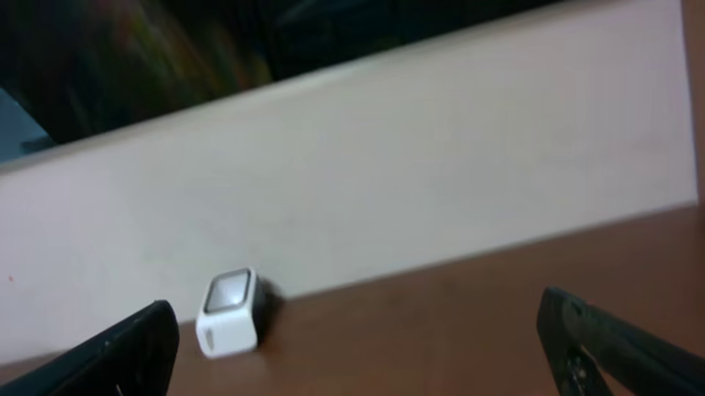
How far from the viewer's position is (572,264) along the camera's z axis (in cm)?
53.4

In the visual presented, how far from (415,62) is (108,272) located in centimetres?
65.8

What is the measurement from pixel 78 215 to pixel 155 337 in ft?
2.29

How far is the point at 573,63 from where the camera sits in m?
0.55

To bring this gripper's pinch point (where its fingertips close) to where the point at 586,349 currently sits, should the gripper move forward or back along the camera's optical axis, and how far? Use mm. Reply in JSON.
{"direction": "back", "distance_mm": 19}

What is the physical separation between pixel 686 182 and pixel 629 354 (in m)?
0.72

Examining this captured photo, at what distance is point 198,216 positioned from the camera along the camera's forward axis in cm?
62.1

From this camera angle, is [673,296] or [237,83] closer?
[673,296]

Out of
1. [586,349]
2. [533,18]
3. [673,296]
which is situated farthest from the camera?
[533,18]

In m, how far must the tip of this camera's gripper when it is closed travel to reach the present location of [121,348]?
0.05

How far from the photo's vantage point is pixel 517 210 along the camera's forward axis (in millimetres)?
598

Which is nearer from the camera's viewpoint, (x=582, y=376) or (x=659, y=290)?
(x=582, y=376)

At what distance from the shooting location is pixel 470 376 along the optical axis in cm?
38.1

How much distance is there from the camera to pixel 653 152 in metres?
0.57

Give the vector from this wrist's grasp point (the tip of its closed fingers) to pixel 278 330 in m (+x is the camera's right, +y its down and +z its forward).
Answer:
(-0.112, 0.176, 0.466)

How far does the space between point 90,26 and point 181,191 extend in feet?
1.09

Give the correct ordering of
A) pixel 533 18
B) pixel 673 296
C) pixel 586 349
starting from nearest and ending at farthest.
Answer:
pixel 586 349
pixel 673 296
pixel 533 18

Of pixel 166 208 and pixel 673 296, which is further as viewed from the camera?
pixel 166 208

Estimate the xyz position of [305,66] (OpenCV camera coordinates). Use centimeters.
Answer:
(-7.6, -22.7, 62.3)

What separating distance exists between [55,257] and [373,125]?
0.63 metres

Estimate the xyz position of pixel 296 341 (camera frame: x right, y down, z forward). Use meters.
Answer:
(-0.077, 0.213, 0.523)

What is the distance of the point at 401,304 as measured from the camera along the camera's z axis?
0.55 m

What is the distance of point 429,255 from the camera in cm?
62.1

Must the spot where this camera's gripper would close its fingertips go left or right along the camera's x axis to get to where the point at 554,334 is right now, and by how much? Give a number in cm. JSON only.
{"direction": "right", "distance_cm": 5.1}

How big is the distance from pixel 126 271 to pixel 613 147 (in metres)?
0.87

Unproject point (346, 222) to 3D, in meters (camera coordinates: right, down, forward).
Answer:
(-0.005, 0.045, 0.612)

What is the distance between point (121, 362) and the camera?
0.239 ft
